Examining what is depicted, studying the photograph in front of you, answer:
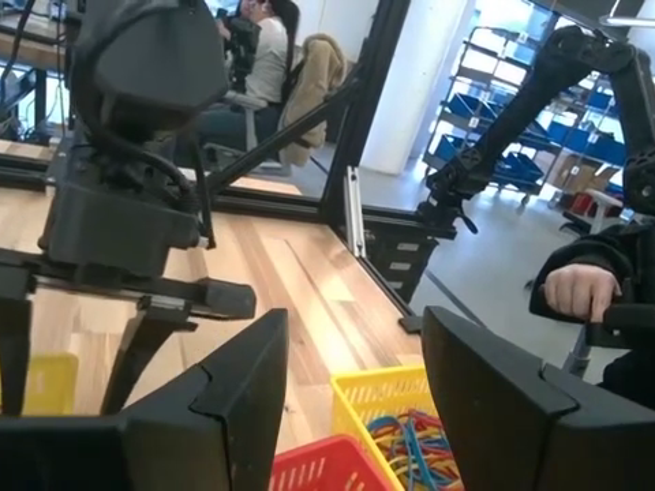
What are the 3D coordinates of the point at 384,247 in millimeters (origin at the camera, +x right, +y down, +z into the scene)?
(105, 4, 828)

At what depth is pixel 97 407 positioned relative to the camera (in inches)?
12.23

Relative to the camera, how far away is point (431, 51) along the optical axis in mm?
4108

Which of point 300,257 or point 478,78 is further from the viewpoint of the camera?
point 478,78

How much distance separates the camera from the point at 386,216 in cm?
83.9

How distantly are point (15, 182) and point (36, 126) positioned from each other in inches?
91.11

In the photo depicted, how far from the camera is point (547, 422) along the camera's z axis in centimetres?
5.9

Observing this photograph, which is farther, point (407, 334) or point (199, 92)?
point (407, 334)

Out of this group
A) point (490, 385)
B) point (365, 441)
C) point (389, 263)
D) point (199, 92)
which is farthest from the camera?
point (389, 263)

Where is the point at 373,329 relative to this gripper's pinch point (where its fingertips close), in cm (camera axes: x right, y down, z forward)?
(4.4, 7.7, 40.0)

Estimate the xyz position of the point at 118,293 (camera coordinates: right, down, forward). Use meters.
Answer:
(-0.114, 0.026, 0.237)

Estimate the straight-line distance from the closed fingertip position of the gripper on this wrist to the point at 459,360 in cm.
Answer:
3.0

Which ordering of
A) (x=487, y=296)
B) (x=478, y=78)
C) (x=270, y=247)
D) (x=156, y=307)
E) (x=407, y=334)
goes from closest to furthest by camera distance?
(x=156, y=307) → (x=407, y=334) → (x=270, y=247) → (x=487, y=296) → (x=478, y=78)

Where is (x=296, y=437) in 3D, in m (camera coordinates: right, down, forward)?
(-0.024, 0.148, 0.339)

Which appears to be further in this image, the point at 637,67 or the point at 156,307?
the point at 637,67

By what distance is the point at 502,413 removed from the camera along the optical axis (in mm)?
70

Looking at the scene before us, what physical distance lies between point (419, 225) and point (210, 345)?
53.9 cm

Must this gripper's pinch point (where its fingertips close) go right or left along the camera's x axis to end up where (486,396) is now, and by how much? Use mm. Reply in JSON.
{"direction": "right", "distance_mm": 19}

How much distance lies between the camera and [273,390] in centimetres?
8.4

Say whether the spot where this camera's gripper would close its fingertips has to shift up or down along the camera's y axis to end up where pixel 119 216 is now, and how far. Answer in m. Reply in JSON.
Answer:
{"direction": "up", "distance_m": 0.034}

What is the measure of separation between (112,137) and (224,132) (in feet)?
7.264

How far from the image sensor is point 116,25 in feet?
0.587

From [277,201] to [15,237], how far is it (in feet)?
1.280

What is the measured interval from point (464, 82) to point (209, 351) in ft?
15.849

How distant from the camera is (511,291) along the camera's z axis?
301.8 cm

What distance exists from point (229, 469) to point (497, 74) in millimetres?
5300

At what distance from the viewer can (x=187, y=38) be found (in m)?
0.192
